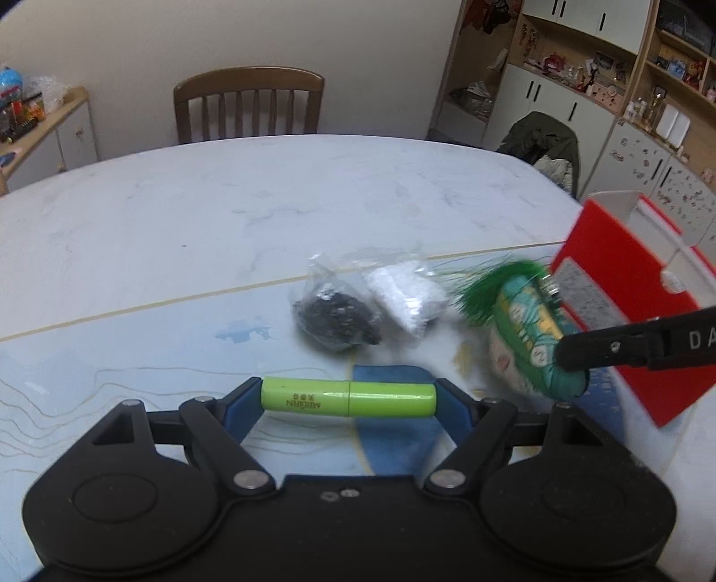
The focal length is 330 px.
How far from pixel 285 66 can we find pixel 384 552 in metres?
1.172

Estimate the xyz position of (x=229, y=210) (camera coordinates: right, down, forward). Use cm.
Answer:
(-12.0, -9.4, 30.2)

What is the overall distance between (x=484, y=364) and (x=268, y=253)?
191mm

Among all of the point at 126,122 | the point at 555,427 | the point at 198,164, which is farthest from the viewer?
the point at 126,122

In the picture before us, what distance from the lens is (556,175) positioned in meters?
1.135

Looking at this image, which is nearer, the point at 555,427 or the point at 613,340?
the point at 555,427

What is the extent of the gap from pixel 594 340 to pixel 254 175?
363 mm

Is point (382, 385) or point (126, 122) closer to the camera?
point (382, 385)

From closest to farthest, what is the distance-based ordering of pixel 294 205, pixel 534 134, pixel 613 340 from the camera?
1. pixel 613 340
2. pixel 294 205
3. pixel 534 134

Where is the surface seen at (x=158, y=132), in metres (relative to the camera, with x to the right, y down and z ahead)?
(-0.625, -0.561, 0.838)

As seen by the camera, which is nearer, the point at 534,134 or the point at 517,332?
the point at 517,332

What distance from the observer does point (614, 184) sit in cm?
142.6

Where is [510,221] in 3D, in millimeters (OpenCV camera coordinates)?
(201, -109, 382)

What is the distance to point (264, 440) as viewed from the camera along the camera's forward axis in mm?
169

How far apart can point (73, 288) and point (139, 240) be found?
7.7 cm

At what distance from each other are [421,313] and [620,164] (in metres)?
2.083

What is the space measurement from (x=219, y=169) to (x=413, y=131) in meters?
1.128

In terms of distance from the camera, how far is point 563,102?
1.547 metres

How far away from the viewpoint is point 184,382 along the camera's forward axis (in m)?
0.182

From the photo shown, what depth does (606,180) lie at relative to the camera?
147.1cm

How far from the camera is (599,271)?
0.238 meters

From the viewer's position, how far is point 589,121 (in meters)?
1.433

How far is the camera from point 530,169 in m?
0.564
